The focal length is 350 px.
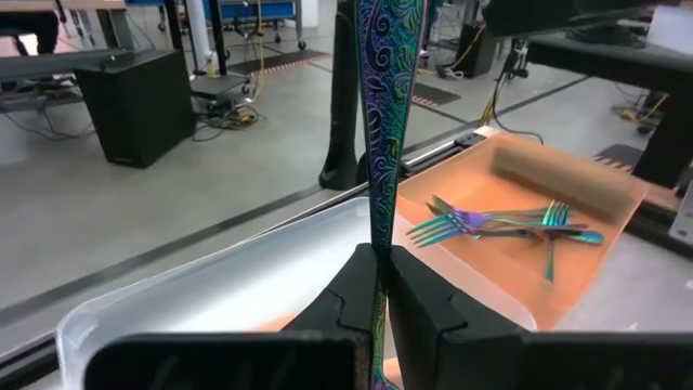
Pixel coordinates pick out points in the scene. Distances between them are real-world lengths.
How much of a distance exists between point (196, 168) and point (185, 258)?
80.7 cm

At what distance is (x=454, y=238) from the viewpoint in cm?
30.1

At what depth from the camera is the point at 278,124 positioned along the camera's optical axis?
2748mm

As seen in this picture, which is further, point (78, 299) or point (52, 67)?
point (52, 67)

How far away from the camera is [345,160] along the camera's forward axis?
6.455 feet

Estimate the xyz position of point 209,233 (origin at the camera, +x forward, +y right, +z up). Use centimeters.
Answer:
(165.0, -65.9, -16.6)

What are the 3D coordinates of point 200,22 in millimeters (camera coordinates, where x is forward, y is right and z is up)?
(3167, -1352, 1600)

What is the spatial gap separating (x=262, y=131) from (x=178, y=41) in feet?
3.502

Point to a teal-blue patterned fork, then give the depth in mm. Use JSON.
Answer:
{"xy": [378, 129], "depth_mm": 92}

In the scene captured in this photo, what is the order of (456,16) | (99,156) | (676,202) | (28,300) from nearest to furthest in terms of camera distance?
(676,202) < (28,300) < (99,156) < (456,16)

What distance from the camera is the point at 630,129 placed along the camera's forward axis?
305.1 centimetres

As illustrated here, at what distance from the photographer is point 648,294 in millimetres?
350

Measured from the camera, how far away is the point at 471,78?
13.646ft

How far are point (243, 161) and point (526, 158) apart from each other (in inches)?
77.80

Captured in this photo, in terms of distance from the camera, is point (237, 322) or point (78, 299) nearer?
point (237, 322)

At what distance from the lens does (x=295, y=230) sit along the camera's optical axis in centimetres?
31.0

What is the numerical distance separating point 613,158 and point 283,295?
3.013 metres

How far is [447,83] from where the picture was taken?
3.924 metres
